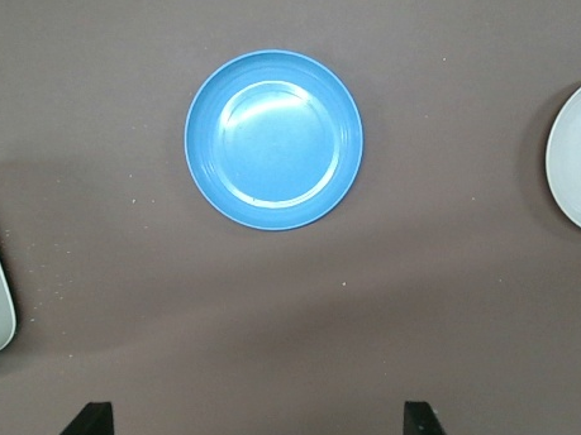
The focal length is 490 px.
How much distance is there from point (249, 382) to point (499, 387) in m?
0.318

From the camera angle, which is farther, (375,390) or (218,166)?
(375,390)

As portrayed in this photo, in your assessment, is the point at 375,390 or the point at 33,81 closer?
the point at 33,81

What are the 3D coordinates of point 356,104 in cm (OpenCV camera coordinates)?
(7.5, -12.9, 56.3)

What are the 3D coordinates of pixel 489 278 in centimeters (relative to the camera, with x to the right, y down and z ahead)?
(24.3, 7.5, 59.6)

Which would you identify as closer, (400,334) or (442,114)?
(442,114)

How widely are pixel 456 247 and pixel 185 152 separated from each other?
0.341 meters

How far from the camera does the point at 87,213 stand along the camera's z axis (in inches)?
22.77

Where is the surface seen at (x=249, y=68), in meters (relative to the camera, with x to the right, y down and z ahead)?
(-0.045, -0.163, 0.542)

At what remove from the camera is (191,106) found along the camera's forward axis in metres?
0.534

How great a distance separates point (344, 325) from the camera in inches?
23.74

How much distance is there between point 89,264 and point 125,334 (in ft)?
0.317

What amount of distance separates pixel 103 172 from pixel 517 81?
48.9cm

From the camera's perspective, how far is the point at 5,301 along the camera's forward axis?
1.860 ft

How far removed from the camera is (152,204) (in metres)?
0.578

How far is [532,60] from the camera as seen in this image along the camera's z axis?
0.558 metres

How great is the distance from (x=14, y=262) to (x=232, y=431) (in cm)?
34.1

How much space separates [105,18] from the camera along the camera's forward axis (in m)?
0.547

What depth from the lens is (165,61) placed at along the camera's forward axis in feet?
1.817

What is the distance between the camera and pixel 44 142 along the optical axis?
566mm

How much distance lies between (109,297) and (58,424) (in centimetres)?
18.5
